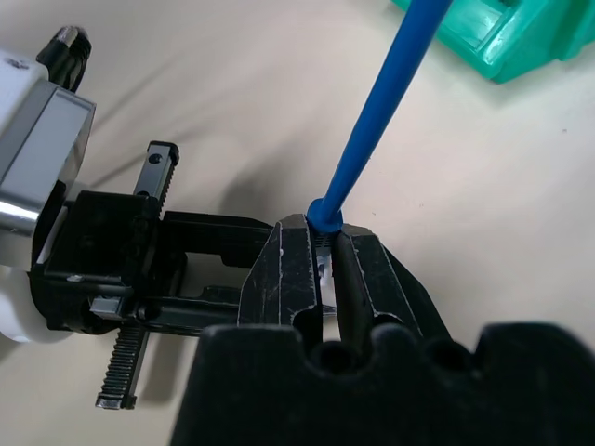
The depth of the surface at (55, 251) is 0.130 m.
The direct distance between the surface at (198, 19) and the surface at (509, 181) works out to 0.232 m.
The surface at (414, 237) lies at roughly 0.160 m from the camera.
